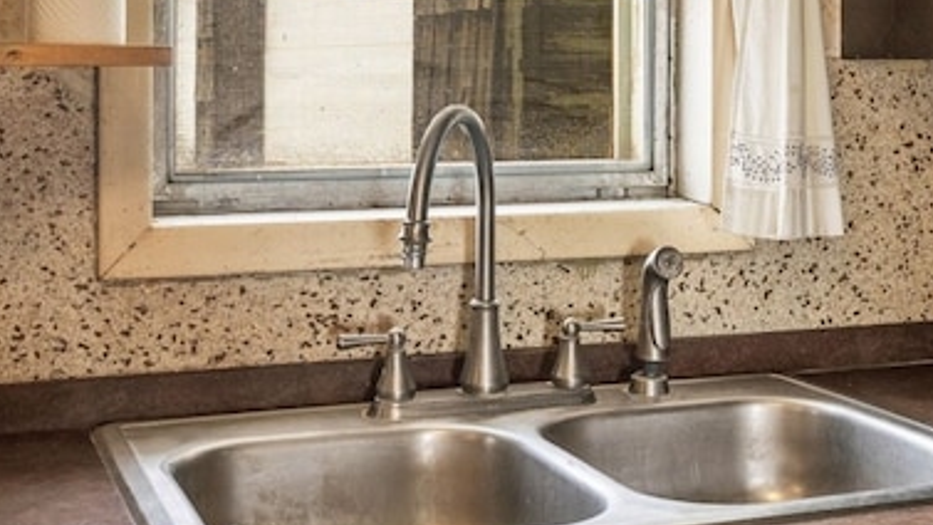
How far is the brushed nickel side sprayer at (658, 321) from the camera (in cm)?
182.5
